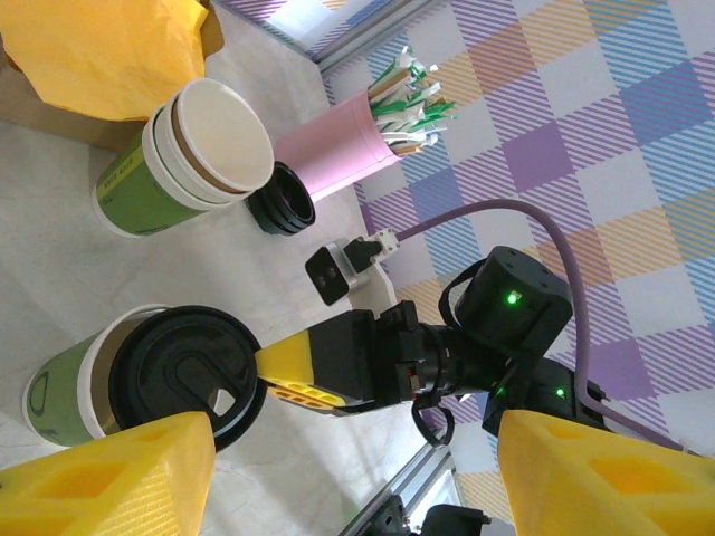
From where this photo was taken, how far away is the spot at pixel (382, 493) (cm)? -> 58.5 centimetres
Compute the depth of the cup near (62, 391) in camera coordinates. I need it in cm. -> 24.3 centimetres
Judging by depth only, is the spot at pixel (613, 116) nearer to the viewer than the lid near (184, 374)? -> no
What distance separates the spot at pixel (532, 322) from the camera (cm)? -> 30.8 centimetres
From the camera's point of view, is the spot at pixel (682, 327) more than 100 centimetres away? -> no
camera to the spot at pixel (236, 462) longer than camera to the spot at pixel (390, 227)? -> no
